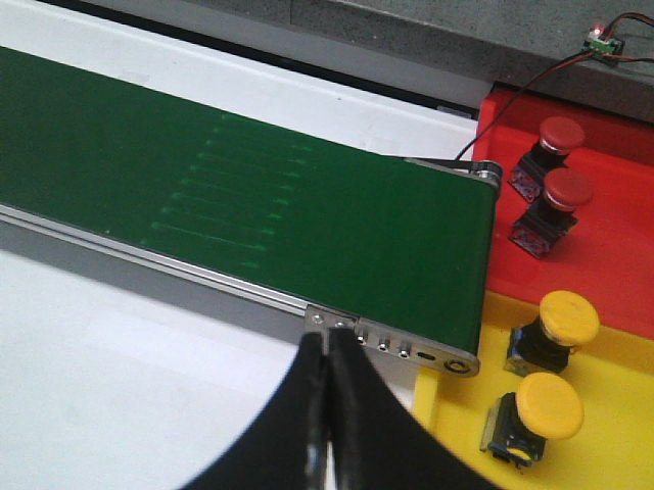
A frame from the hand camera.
Along the camera's depth axis, the red tray at [603, 260] relative to the yellow cap at [550, 407] is farther.
The yellow tray at [611, 373] reaches the red button at [568, 189] after moving, by the camera's directions, 1.1 in left, 5.5 in up and 0.2 in forward.
the on-screen vertical direction for getting the yellow cap at [550, 407] to the red button is up
the on-screen vertical direction for getting the yellow tray at [611, 373] to the red tray at [603, 260] is up
